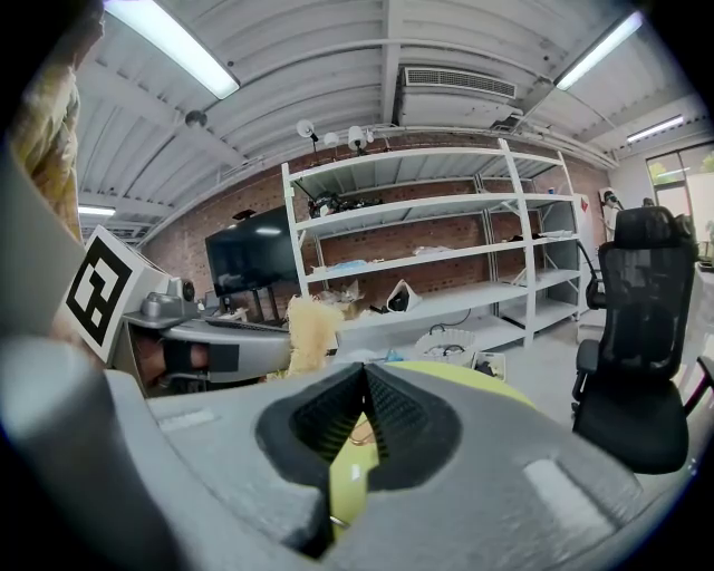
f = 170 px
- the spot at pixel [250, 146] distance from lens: 1.75m
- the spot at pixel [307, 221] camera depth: 1.24m
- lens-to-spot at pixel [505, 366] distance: 1.12m
